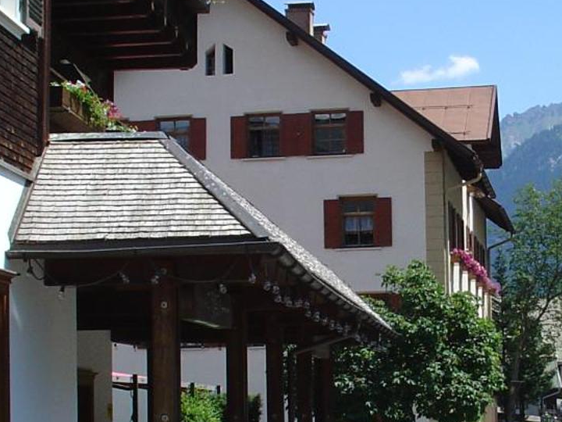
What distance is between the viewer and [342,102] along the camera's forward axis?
119 feet

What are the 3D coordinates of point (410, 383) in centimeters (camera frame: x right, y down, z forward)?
(281, 373, 2863)

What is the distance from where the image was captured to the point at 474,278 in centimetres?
4262

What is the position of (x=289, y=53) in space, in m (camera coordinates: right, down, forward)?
(0.26, -4.17, 36.16)

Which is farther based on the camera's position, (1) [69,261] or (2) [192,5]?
(2) [192,5]

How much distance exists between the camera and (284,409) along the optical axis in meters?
19.9

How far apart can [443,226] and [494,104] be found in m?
11.8

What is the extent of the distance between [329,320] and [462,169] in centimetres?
2213

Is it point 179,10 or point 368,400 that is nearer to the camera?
point 179,10

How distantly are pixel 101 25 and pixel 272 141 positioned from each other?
20.3 meters

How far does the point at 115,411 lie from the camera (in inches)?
1233

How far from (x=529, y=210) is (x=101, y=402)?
1959 inches

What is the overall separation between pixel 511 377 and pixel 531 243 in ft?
25.1

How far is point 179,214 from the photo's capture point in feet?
37.4

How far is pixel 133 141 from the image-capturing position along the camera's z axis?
1298cm

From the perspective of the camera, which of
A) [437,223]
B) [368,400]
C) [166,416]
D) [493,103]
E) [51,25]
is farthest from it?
[493,103]

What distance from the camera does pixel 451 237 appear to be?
3811 cm

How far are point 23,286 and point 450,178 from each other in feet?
87.5

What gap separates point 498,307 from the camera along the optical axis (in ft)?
213

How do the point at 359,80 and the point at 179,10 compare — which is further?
the point at 359,80

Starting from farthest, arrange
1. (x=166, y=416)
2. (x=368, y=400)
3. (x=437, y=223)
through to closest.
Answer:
1. (x=437, y=223)
2. (x=368, y=400)
3. (x=166, y=416)

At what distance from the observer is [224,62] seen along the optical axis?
36657 mm

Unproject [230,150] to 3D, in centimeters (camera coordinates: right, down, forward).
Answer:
(-135, -162, 3677)
